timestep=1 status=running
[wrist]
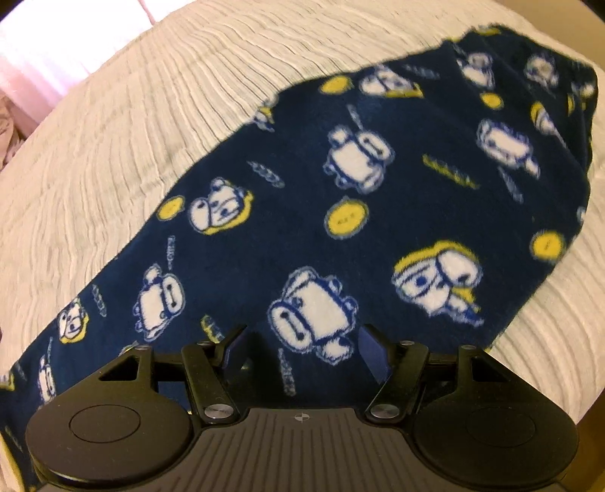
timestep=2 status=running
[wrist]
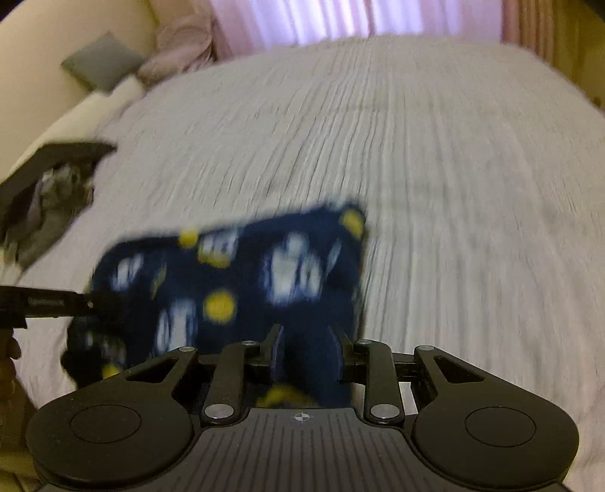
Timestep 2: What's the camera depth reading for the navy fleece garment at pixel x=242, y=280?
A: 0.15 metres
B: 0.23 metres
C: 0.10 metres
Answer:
B
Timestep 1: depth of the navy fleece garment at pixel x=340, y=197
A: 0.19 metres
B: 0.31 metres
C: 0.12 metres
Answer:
A
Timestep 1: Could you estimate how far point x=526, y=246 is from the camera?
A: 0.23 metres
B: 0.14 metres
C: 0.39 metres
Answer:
B
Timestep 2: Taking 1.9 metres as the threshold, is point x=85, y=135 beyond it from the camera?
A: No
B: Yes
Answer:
A
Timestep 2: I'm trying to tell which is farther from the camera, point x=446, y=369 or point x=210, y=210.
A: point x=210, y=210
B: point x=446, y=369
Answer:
A
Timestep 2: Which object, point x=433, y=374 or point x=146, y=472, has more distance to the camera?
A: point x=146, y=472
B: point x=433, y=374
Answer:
B
